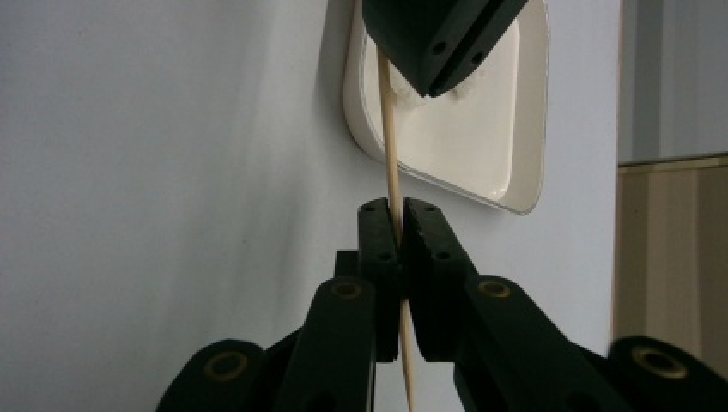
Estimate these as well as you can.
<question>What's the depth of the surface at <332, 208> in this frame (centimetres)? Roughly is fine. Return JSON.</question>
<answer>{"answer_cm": 14}</answer>
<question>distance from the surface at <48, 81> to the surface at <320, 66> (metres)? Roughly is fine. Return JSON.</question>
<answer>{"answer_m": 0.08}</answer>
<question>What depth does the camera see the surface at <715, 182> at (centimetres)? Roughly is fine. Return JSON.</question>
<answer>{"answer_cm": 107}</answer>
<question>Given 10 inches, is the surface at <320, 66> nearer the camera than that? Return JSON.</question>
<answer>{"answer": true}</answer>
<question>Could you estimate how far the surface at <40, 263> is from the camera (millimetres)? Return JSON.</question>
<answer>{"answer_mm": 83}</answer>
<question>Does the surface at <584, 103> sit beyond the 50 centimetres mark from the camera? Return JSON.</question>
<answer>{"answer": false}</answer>
